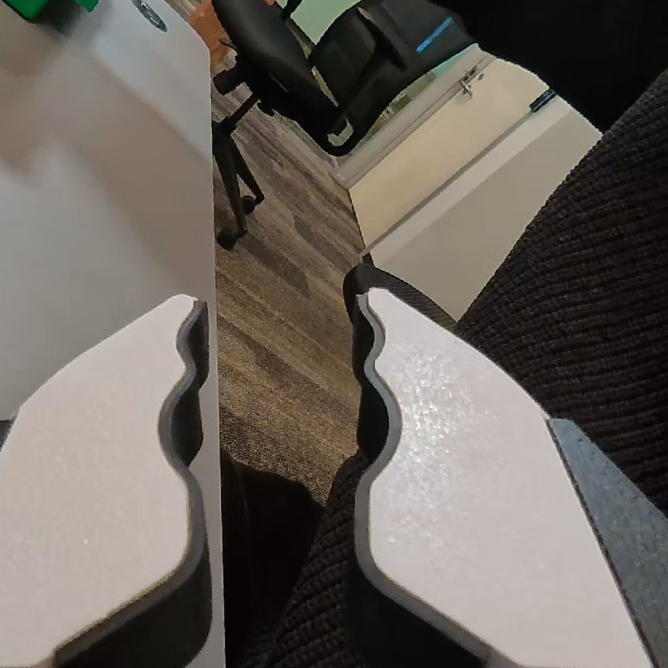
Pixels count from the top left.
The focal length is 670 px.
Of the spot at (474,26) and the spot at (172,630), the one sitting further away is the spot at (474,26).
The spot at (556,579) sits 7.1 centimetres from the camera.
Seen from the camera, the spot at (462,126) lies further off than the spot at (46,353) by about 346.9 centimetres.
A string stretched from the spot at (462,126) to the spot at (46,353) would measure 372.1 centimetres.
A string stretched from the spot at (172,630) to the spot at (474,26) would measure 43.4 centimetres.
